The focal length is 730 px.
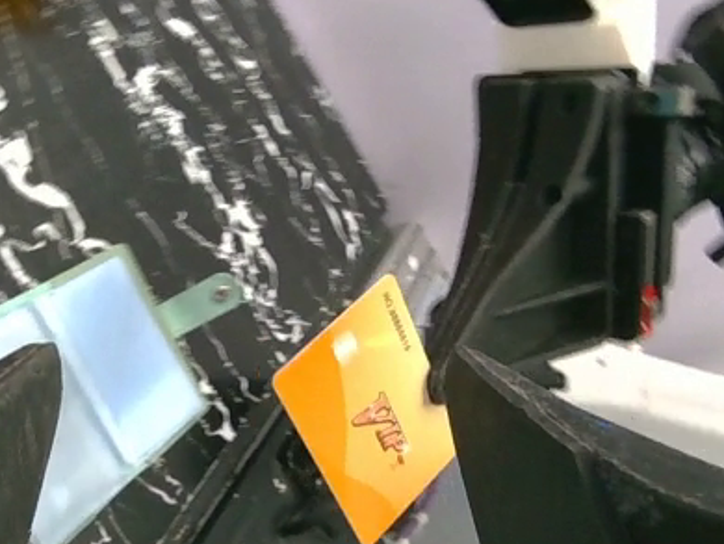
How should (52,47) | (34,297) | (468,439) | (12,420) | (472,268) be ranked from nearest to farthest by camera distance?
(12,420)
(468,439)
(472,268)
(34,297)
(52,47)

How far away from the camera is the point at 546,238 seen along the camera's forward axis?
27.7 centimetres

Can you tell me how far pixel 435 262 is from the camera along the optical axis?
799mm

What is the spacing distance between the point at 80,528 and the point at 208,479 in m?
0.096

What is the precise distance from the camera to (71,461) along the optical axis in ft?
1.012

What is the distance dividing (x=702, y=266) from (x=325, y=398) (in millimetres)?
580

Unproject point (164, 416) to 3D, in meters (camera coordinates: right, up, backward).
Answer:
(-0.102, -0.075, -0.364)

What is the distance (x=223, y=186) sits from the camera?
0.507 m

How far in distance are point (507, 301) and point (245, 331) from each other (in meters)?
0.237

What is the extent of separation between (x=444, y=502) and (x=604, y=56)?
1.452 feet

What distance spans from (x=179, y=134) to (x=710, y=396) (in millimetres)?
375

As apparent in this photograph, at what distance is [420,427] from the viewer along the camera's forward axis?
259mm

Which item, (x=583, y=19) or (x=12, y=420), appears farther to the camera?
(x=583, y=19)

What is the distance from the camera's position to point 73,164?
0.386 m

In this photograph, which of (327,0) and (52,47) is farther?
(327,0)

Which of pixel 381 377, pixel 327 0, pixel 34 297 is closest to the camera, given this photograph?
pixel 381 377

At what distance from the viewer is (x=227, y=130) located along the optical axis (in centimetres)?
53.5

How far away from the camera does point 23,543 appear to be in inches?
4.76

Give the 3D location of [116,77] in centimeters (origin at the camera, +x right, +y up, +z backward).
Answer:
(-15.5, 12.3, -44.4)

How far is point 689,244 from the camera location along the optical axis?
0.702 metres

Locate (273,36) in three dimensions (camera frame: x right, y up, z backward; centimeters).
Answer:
(-8.1, 21.4, -65.8)

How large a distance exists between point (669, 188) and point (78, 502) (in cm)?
27.0

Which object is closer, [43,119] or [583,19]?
[583,19]
